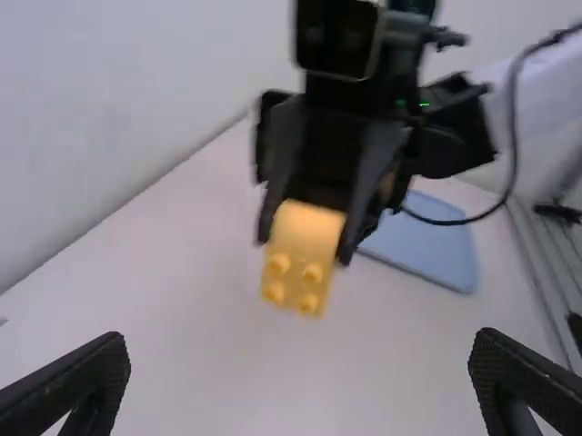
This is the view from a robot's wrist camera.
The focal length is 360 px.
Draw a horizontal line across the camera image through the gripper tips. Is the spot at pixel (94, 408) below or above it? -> The spot at pixel (94, 408) appears below the gripper tips in the camera image.
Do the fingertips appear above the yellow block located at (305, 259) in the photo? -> No.
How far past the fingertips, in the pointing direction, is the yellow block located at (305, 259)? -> The yellow block located at (305, 259): 62 millimetres.
